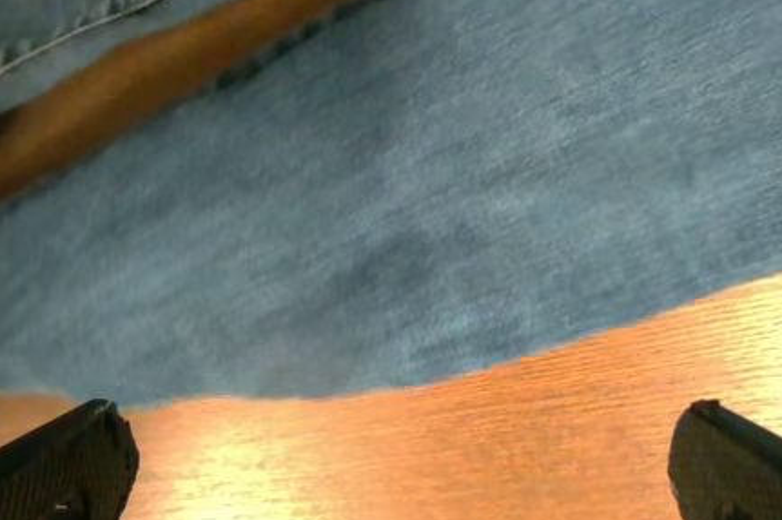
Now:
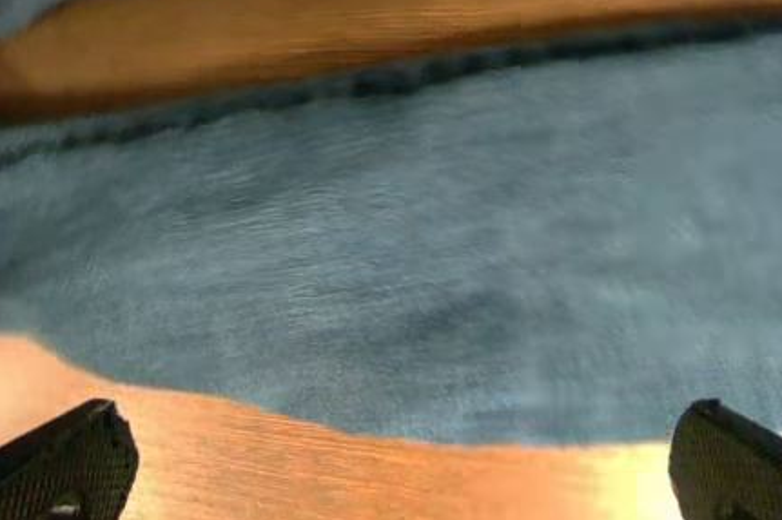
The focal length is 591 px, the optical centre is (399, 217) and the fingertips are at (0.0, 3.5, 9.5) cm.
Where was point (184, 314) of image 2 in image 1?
[149, 329]
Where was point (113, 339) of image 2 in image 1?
[99, 370]
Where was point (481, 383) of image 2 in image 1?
[413, 320]
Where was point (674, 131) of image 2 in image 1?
[499, 33]
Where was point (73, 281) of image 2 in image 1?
[42, 323]
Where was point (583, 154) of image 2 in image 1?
[428, 83]
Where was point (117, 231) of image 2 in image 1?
[60, 269]
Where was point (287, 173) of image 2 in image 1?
[181, 175]
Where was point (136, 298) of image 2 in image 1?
[102, 324]
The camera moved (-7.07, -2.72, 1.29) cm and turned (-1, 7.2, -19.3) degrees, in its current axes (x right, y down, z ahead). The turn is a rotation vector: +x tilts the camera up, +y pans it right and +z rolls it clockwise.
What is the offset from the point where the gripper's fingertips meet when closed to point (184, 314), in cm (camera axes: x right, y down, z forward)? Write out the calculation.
Match in image 1: (149, 329)
Lens distortion: small
Corrected for the turn = (149, 329) rotated by (1, -7.2, 19.3) degrees = (34, 218)
Disparity in x = 34 − 184 = -150 px
Pixels from centre = 34 − 399 = -365 px
Depth = (focal length × move right − pixels from centre × move ahead) ÷ disparity = (591 × (-7.07) − (-365) × 1.29) ÷ (-150) = (-4178.37 − (-470.85)) ÷ (-150) = -3707.52 ÷ (-150) = 24.7 cm
Right of the camera = (x − centre x) × depth ÷ focal length = (184 − 399) × 24.7 ÷ 591 = -9.0 cm
Down from the camera = (y − centre y) × depth ÷ focal length = (314 − 217) × 24.7 ÷ 591 = 4.1 cm
From the fingertips = (right, down, depth) − fingertips = (-9.0, 4.1, 24.7) − (0.0, 3.5, 9.5) = (-9.0, 0.6, 15.2) cm
Would the fingertips close on that exact spot? no
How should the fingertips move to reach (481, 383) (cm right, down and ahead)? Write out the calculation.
Match in image 1: (413, 320)
Lens distortion: small
Corrected for the turn = (413, 320) rotated by (1, -7.2, 19.3) degrees = (307, 297)
Disparity in x = 307 − 481 = -174 px
Pixels from centre = 307 − 399 = -92 px
Depth = (focal length × move right − pixels from centre × move ahead) ÷ disparity = (591 × (-7.07) − (-92) × 1.29) ÷ (-174) = (-4178.37 − (-118.68)) ÷ (-174) = -4059.69 ÷ (-174) = 23.3 cm
Right of the camera = (x − centre x) × depth ÷ focal length = (481 − 399) × 23.3 ÷ 591 = 3.2 cm
Down from the camera = (y − centre y) × depth ÷ focal length = (383 − 217) × 23.3 ÷ 591 = 6.5 cm
From the fingertips = (right, down, depth) − fingertips = (3.2, 6.5, 23.3) − (0.0, 3.5, 9.5) = (3.2, 3.0, 13.8) cm
Would the fingertips close on that exact spot? no
